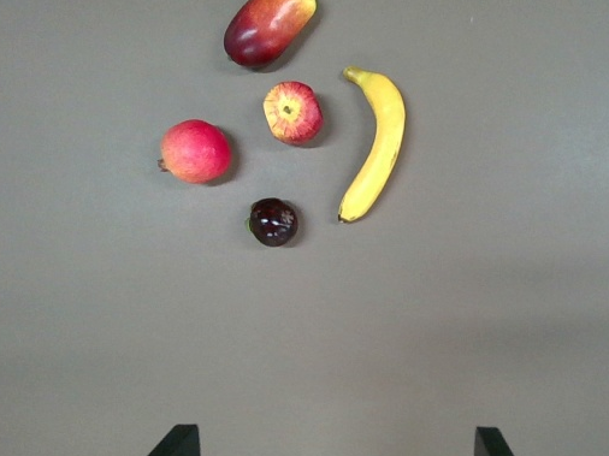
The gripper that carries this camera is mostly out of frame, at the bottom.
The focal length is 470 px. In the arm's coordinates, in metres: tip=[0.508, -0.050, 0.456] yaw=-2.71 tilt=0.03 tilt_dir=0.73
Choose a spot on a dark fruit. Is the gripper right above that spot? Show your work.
Dark fruit: pixel (272, 221)
Where the gripper would land: (368, 287)
Error right in the picture ≈ -0.113 m
Error up in the picture ≈ 0.089 m
Picture right, in the arm's axes = (cos(yaw), sin(yaw)) = (cos(-2.71), sin(-2.71)) = (-0.908, -0.418)
Picture up, in the arm's axes = (-sin(yaw), cos(yaw)) = (0.418, -0.908)
Move = error right × picture right + error up × picture up = -0.113 × (-0.908, -0.418) + 0.089 × (0.418, -0.908) = (0.140, -0.034) m
New position = tip + move = (0.508, -0.050) + (0.140, -0.034) = (0.648, -0.084) m
Length of the move = √(0.140² + (-0.034)²) = 0.144 m
Lined up (within 0.02 m)? 0.144 ≥ 0.02, so no
